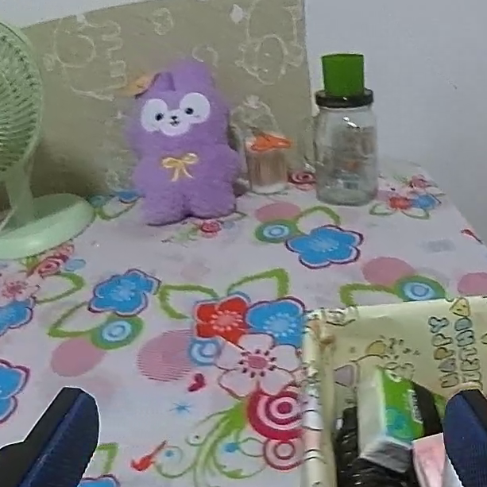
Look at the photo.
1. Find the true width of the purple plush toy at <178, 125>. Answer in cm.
12.7 centimeters wide.
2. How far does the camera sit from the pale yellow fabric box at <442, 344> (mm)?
It's 276 millimeters away.
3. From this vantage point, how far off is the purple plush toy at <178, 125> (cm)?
The purple plush toy at <178, 125> sits about 60.6 centimeters away.
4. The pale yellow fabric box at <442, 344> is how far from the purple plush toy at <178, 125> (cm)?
Approximately 45.6 centimeters.
